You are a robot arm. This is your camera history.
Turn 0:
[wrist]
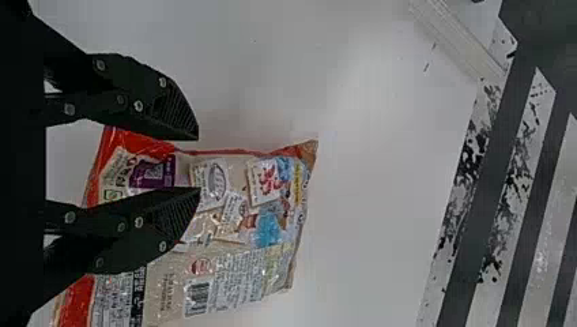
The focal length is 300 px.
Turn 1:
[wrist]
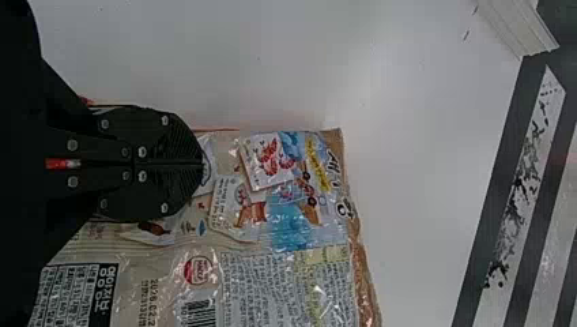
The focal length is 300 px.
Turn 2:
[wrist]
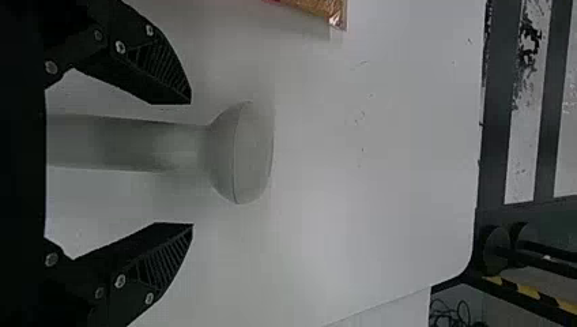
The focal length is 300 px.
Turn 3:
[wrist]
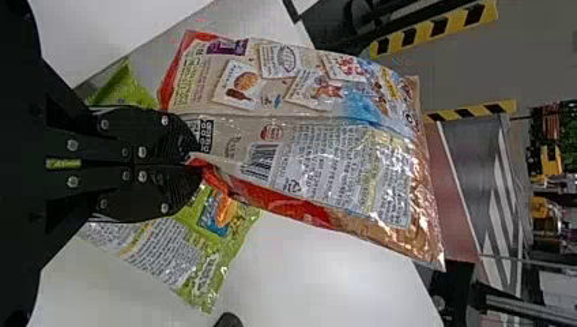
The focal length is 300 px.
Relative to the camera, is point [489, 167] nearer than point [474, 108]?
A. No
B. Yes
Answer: A. No
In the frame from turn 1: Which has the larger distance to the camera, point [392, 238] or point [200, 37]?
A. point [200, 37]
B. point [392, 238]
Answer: B. point [392, 238]
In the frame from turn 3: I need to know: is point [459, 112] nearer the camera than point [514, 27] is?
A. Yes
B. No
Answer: B. No
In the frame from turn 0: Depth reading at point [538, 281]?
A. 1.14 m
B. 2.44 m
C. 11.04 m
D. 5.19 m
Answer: B. 2.44 m
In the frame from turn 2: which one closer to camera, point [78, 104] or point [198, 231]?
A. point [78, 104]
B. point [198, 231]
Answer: A. point [78, 104]
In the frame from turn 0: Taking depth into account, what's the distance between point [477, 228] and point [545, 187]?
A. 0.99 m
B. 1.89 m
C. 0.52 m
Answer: A. 0.99 m
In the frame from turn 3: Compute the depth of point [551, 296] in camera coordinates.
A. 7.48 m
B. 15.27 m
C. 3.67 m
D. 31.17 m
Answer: A. 7.48 m
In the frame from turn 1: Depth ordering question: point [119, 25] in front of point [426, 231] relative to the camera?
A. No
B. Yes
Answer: B. Yes
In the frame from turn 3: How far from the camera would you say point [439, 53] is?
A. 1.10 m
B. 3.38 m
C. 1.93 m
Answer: C. 1.93 m
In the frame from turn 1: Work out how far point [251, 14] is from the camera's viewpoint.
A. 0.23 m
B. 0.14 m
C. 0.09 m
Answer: A. 0.23 m
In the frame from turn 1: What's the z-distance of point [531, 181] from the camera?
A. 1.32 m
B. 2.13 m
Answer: B. 2.13 m
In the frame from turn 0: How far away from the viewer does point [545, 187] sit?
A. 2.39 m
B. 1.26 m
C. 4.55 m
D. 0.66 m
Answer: A. 2.39 m
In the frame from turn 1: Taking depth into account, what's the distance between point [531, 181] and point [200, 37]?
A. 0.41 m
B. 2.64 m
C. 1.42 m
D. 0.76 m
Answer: B. 2.64 m
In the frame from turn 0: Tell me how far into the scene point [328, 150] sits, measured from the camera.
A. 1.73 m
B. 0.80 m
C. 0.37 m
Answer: C. 0.37 m
